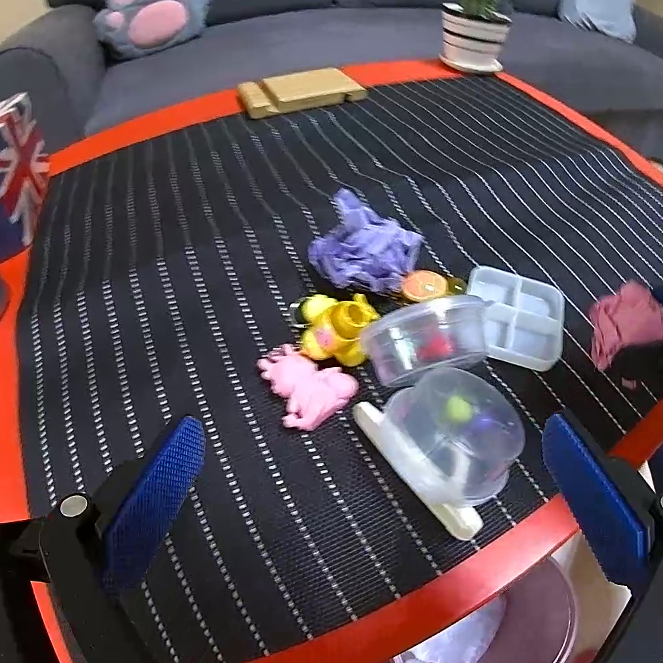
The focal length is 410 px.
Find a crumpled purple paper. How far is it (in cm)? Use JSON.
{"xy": [365, 248], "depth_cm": 21.3}
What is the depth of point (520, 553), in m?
0.15
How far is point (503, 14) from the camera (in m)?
1.09
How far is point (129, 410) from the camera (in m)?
0.18
